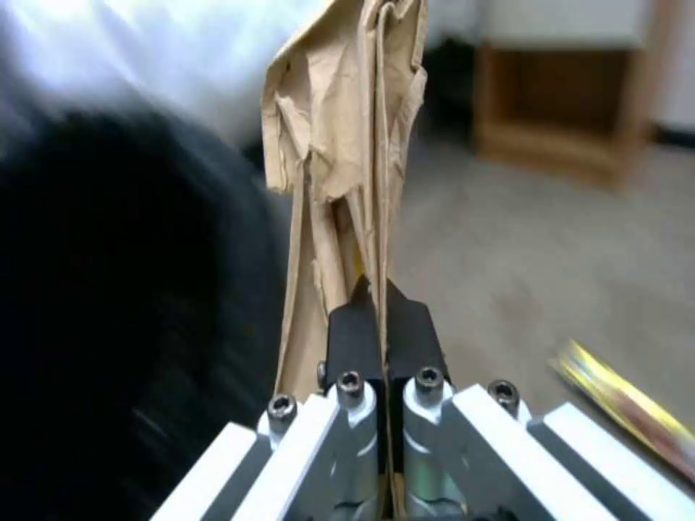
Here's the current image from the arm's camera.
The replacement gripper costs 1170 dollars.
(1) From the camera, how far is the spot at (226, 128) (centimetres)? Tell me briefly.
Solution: The spot at (226, 128) sits about 60.3 cm away.
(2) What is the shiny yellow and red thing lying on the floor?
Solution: It looks like a shiny wrapper or packet, though it's blurry.
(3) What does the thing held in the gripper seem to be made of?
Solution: It seems to be made of crumpled brown paper.
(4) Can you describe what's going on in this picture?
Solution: A metal gripper with black fingertips is pinching a crumpled piece of tan material. Behind it is a blurry room with a pale floor, a large black shape on the left and a wooden piece of furniture at the back. A shiny, colorful item lies on the floor to the right.
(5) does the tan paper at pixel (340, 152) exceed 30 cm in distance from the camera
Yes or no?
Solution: No.
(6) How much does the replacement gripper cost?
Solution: 1170 dollars
